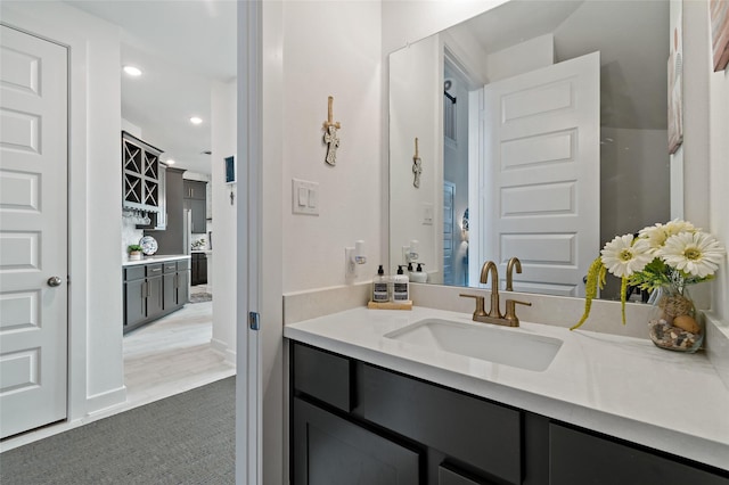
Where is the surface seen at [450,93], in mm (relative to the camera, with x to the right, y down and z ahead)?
(369, -637, 1459)

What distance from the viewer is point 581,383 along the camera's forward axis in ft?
2.24

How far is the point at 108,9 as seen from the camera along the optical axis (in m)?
2.14

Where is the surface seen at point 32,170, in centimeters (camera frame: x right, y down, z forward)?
(-190, -41, 195)

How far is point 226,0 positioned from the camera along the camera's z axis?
6.83ft

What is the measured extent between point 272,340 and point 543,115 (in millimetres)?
1219

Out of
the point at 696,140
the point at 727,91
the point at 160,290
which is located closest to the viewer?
the point at 727,91

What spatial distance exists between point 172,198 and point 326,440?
250 inches

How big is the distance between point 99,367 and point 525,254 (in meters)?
2.64

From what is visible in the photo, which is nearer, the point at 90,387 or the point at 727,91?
the point at 727,91

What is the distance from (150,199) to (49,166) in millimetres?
3065

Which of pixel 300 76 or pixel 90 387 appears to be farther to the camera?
pixel 90 387

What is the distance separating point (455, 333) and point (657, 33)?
1.11 metres

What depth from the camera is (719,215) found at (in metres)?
0.79

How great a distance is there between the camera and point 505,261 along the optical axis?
4.22 ft

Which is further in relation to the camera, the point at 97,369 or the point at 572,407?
the point at 97,369

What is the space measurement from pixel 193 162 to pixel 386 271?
627 cm

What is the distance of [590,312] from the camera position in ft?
3.48

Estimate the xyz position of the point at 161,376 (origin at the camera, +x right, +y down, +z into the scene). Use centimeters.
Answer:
(-168, 111, 282)

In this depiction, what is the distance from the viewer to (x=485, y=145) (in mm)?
1354

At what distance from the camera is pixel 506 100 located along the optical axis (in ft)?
4.24

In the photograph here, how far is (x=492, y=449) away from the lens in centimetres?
70

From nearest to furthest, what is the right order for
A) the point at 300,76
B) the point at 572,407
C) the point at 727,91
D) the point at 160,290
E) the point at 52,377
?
the point at 572,407 < the point at 727,91 < the point at 300,76 < the point at 52,377 < the point at 160,290
